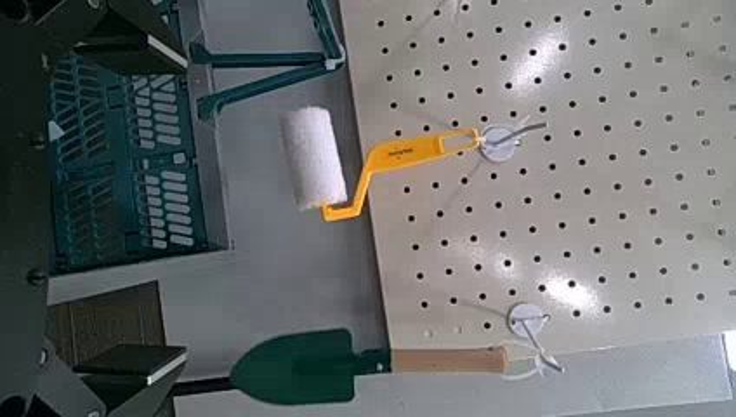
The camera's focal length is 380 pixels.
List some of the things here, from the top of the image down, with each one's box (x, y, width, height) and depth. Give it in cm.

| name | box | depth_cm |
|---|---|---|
| white pegboard | [342, 0, 394, 353] | 36.3 |
| yellow paint roller | [281, 108, 203, 114] | 29.7 |
| white round hook | [481, 125, 36, 38] | 37.0 |
| white round hook | [507, 304, 40, 35] | 36.5 |

